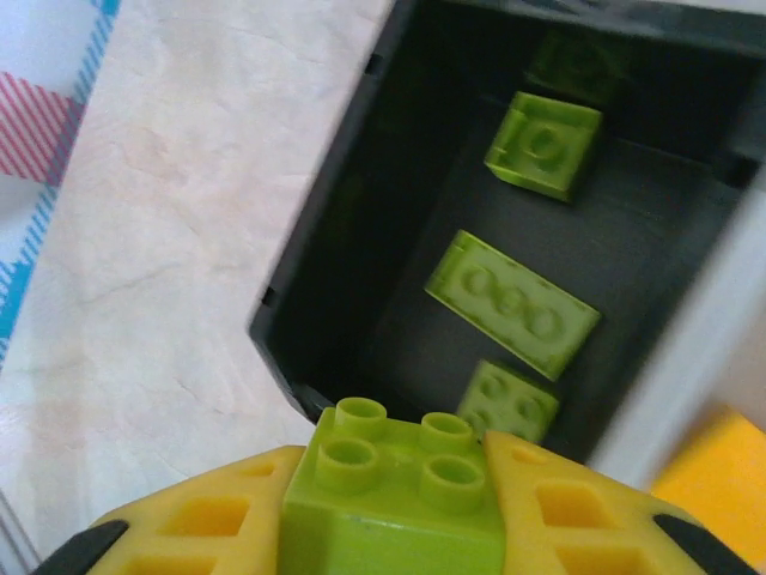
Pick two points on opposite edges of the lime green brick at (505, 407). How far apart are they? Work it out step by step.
Real size ~ 3.3 cm
Edge pixels: (467, 390), (547, 426)
Size in pixels = sqrt((547 - 467)**2 + (426 - 390)**2) = 88 px
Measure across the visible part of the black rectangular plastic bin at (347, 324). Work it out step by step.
Real size ~ 11.5 cm
Edge pixels: (339, 130), (688, 286)
Size in pixels = sqrt((688 - 339)**2 + (286 - 130)**2) = 382 px
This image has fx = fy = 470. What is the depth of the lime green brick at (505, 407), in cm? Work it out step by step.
Distance from the camera = focal length * real size / size in pixels = 470 * 3.3 / 88 = 17.6 cm
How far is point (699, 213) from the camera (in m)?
0.109
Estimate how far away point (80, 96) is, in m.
0.456
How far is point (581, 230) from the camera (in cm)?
19.2
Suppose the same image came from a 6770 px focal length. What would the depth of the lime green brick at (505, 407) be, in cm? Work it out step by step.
Distance from the camera = focal length * real size / size in pixels = 6770 * 3.3 / 88 = 253.9 cm
